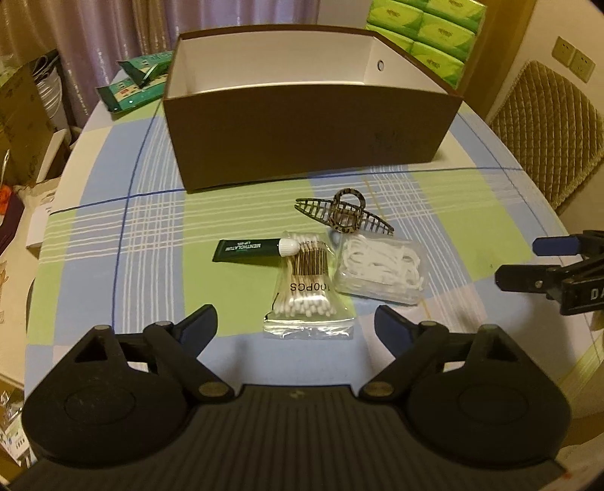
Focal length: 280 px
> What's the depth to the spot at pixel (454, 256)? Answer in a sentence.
The range from the camera to the spot at pixel (454, 256) is 11.3 in.
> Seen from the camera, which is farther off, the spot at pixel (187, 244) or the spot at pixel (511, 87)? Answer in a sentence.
Of the spot at pixel (187, 244) and the spot at pixel (511, 87), the more distant from the viewpoint is the spot at pixel (511, 87).
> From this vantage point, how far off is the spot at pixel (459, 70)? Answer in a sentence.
As far as I can tell, the spot at pixel (459, 70) is 18.7 in from the camera.
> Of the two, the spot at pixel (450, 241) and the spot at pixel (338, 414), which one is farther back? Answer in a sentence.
Between the spot at pixel (450, 241) and the spot at pixel (338, 414), the greater distance from the camera belongs to the spot at pixel (450, 241).
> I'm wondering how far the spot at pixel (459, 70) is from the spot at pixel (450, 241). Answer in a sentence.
The 3D distance between the spot at pixel (450, 241) and the spot at pixel (459, 70) comes to 18.4 in.
